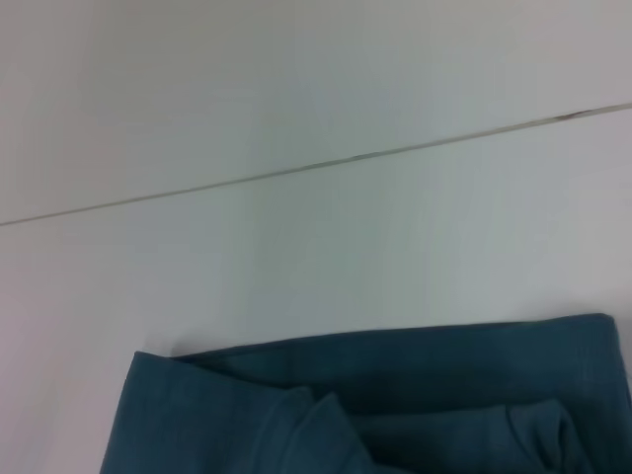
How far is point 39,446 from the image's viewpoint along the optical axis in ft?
1.230

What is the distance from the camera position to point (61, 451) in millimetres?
365

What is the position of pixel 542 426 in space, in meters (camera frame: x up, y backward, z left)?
(-0.072, -0.234, -0.086)

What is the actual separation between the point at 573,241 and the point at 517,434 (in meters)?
0.094

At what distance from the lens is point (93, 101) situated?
53.5 cm

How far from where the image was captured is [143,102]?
0.500 meters

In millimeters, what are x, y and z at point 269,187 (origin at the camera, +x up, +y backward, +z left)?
(34, -387, 34)

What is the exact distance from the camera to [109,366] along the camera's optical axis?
0.380 meters

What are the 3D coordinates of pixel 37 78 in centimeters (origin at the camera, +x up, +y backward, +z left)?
(16.2, -60.6, 28.6)

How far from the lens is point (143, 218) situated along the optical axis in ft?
1.412

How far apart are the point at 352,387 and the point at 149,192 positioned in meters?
0.234

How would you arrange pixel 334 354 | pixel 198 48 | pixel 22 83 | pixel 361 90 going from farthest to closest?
pixel 22 83 → pixel 198 48 → pixel 361 90 → pixel 334 354

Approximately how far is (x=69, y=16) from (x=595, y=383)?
24.48 inches

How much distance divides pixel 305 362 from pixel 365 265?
0.062m

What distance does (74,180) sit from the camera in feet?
1.614

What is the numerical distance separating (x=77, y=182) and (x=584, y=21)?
0.383m

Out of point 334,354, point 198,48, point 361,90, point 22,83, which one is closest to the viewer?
point 334,354

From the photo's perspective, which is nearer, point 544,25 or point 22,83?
point 544,25

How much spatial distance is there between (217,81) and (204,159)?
7.4cm

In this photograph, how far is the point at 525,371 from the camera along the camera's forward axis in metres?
0.253

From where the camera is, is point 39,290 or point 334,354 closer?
point 334,354

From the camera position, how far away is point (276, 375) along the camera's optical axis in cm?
31.4

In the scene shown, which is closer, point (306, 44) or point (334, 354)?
point (334, 354)
